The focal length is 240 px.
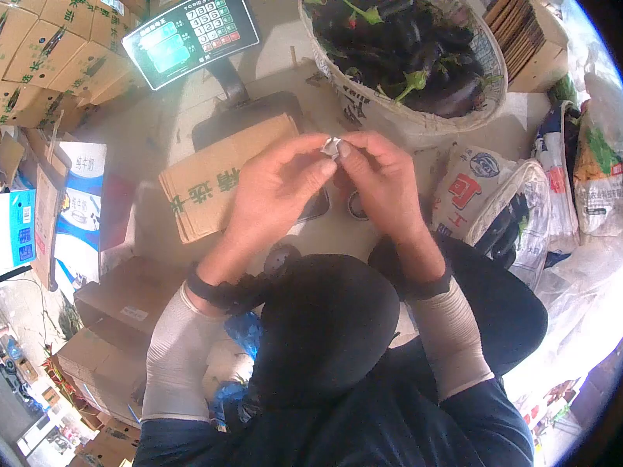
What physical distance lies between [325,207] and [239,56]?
549 millimetres

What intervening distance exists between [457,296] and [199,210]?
43.4 centimetres

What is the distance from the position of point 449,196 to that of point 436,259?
41.1cm

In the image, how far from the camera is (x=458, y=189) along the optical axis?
0.550 m

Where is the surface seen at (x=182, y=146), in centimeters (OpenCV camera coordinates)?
(-40.1, -27.2, 63.8)

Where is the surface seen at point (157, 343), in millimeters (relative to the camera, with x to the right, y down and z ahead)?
(-196, 150, 244)

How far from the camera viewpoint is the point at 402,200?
21.9 cm

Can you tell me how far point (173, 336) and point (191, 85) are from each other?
732 millimetres

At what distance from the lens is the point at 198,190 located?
1.261 feet

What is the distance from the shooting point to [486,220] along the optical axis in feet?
1.623

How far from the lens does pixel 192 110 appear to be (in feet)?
1.994

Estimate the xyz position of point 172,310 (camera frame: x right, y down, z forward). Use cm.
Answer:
(-16.9, 9.9, 25.1)

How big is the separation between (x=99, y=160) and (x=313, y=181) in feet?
1.775

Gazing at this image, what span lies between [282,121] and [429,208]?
53.0 cm

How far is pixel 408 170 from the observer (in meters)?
0.220

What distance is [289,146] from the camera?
0.710 ft

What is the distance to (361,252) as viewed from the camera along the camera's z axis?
0.726 meters

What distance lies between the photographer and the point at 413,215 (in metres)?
0.229
